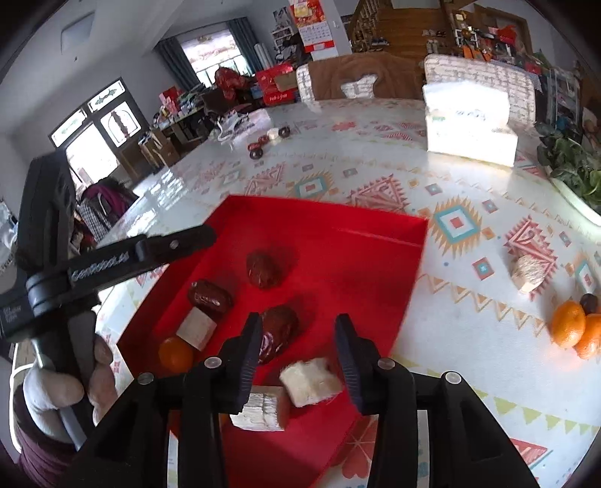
**Please verify whether the lens is less than 50mm from the surface at (352, 438). Write 1 for yes and 0 for no.**
0

**Work out how far the surface at (121, 244) is from the surface at (288, 193). Reply in plain English.**
The distance is about 235mm.

**i need the depth for the surface at (288, 193)
Reply in plain English.**
It's about 296mm away.

**Which is nearest the camera out of the surface at (121, 244) and the surface at (376, 251)? Reply in plain English.**
The surface at (121, 244) is closest.

**What's the distance between the surface at (352, 438) and the surface at (376, 251)? Reply in plain English.**
Just about 149mm.

